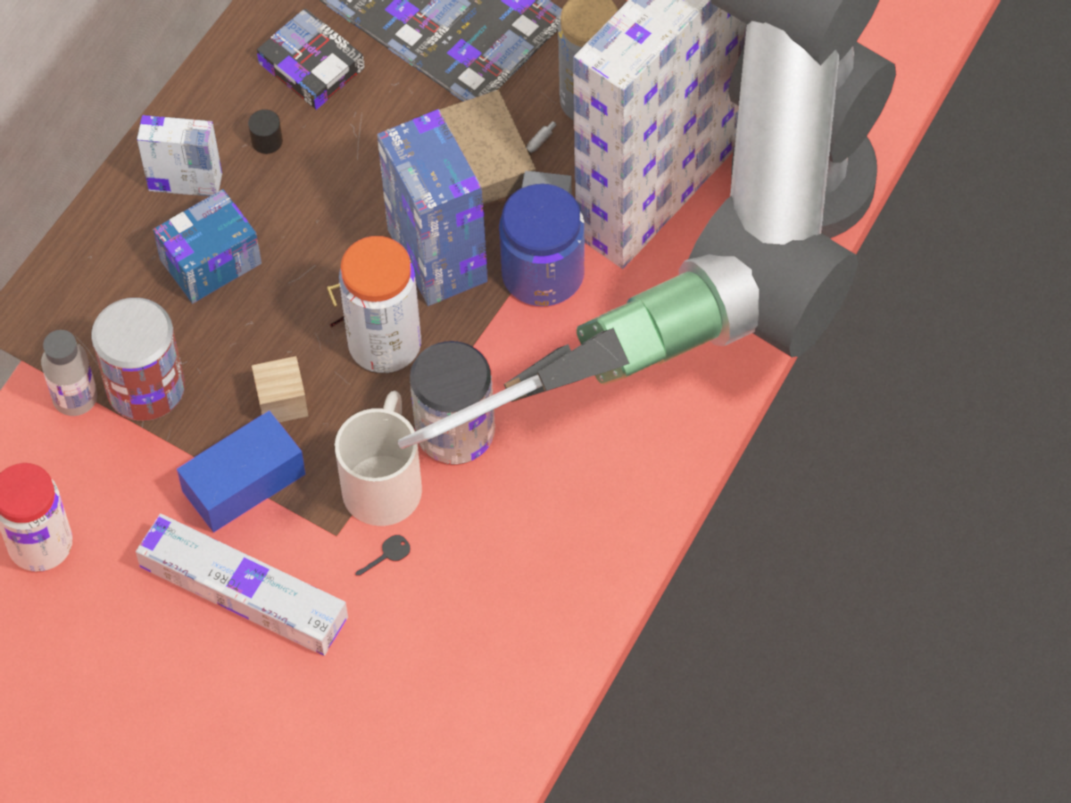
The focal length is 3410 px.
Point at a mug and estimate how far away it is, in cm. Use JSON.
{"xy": [378, 465], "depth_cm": 316.5}
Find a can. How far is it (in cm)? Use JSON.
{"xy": [138, 359], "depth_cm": 310.2}
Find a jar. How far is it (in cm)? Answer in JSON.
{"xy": [380, 304], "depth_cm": 310.3}
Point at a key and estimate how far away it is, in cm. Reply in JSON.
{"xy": [389, 552], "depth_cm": 312.3}
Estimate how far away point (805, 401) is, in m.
4.271
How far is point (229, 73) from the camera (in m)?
3.382
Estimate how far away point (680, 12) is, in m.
3.033
